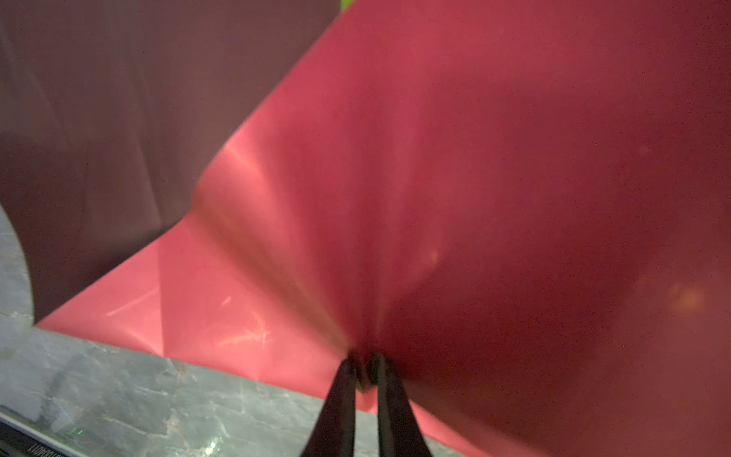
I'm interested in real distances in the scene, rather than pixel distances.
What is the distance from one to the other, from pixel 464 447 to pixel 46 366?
0.831 feet

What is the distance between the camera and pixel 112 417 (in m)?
0.179

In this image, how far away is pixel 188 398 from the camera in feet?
0.469

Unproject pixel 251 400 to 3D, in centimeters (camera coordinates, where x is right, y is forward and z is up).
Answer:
(-5.1, 12.7, -7.2)

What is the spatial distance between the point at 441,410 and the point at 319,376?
5.0 cm

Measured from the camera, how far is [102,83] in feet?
0.259

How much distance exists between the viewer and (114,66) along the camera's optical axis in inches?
3.03

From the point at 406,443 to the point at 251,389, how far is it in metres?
0.088

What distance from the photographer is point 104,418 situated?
18.4cm

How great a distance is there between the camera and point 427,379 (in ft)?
0.342

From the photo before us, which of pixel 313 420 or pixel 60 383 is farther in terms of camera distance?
pixel 60 383

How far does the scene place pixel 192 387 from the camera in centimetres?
13.9

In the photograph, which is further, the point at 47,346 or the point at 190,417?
the point at 47,346

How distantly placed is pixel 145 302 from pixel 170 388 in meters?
0.054

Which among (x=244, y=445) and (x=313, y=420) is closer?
(x=313, y=420)

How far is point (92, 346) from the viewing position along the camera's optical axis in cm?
15.4

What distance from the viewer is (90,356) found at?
0.521 ft

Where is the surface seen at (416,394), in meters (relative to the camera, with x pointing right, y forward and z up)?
(0.019, 0.107, -0.058)

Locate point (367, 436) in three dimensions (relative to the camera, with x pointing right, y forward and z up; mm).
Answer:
(1, 113, -77)

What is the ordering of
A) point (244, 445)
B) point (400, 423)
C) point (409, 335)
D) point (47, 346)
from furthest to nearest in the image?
point (47, 346) → point (244, 445) → point (409, 335) → point (400, 423)

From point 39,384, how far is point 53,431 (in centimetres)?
5.5

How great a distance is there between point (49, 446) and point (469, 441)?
1.112 ft

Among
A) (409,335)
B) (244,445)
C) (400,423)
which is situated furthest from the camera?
(244,445)
